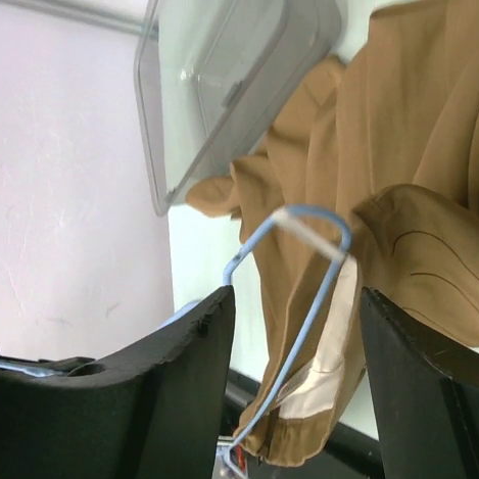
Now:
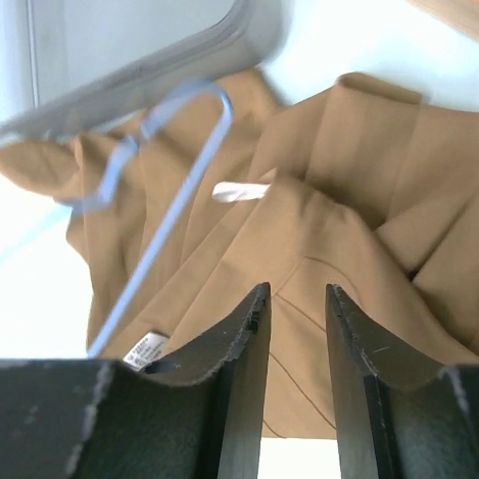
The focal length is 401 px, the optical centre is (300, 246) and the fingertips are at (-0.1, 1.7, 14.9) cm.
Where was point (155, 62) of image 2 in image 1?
[249, 73]
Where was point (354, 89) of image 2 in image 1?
[384, 16]
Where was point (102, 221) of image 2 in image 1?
[255, 213]
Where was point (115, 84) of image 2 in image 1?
[231, 100]
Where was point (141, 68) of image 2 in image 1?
[241, 81]
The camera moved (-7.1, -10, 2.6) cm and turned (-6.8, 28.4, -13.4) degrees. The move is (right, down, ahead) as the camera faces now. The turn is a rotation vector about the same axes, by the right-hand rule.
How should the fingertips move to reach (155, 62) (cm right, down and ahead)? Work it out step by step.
In image 1: (249, 73)
Lens distortion: small
Corrected for the turn = (249, 73) rotated by (6.8, -28.4, 13.4) degrees = (67, -65)
Parallax in y = -65 - 62 = -127 px
Pixels from centre = -65 - 246 = -311 px
Depth = (focal length · move down - pixels from centre · move ahead) / parallax = (401 · (-10) - (-311) · 2.6) / (-127) = (-4010 - (-808.6)) / (-127) = -3201.4 / (-127) = 25.2 cm
Right of the camera ≈ -9.2 cm
Down from the camera ≈ -11.7 cm
Offset = (right, down, depth) - fingertips = (-9.2, -11.7, 25.2) - (-0.1, 1.7, 14.9) = (-9.1, -13.4, 10.3) cm
Between the fingers? no
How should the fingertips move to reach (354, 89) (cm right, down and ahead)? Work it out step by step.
In image 1: (384, 16)
Lens distortion: small
Corrected for the turn = (384, 16) rotated by (6.8, -28.4, 13.4) degrees = (243, -45)
Parallax in y = -45 - 89 = -134 px
Pixels from centre = -45 - 246 = -291 px
Depth = (focal length · move down - pixels from centre · move ahead) / parallax = (401 · (-10) - (-291) · 2.6) / (-134) = (-4010 - (-756.6)) / (-134) = -3253.4 / (-134) = 24.3 cm
Right of the camera = (x - centre x) · depth / focal length = (354 - 300) · 24.3 / 401 = 3.3 cm
Down from the camera = (y - centre y) · depth / focal length = (89 - 246) · 24.3 / 401 = -9.5 cm
Offset = (right, down, depth) - fingertips = (3.3, -9.5, 24.3) - (-0.1, 1.7, 14.9) = (3.4, -11.2, 9.4) cm
Between the fingers? no
